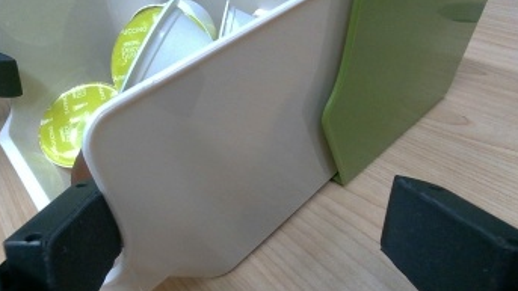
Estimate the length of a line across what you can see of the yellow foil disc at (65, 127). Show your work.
Real size ≈ 4.7 cm
Edge pixels: (47, 157), (92, 83)
Apparent size = √((92 − 47)² + (157 − 83)²) = 87 px
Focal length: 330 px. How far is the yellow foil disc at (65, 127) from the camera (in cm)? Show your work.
Depth = focal length × real size / apparent size = 330 × 4.7 / 87 = 17.8 cm
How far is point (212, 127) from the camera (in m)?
0.090
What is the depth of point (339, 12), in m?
0.115
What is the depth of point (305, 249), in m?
0.166
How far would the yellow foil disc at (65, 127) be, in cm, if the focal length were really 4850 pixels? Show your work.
Depth = focal length × real size / apparent size = 4850 × 4.7 / 87 = 262.0 cm
